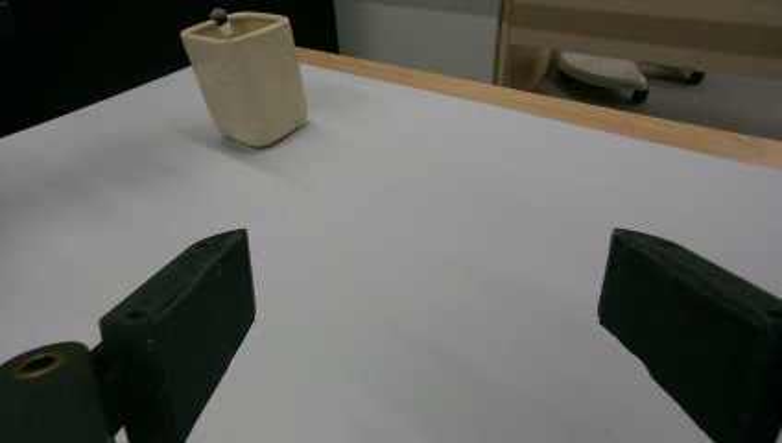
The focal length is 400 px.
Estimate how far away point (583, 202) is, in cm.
30.9
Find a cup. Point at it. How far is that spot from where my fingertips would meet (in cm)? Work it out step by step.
Where the fingertips would meet: at (421, 244), depth ≈ 11.2 cm
Cup: at (246, 63), depth ≈ 34.8 cm
Forward = object depth - fingertip depth = 34.8 - 11.2 = 23.6 cm
Right of the fingertips ≈ -13.4 cm
Down from the fingertips ≈ -14.4 cm
Straight-line distance = √(forward² + right² + down²) = √(23.6² + (-13.4)² + (-14.4)²) = 30.7 cm
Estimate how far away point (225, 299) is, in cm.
8.0
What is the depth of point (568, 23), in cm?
129.8
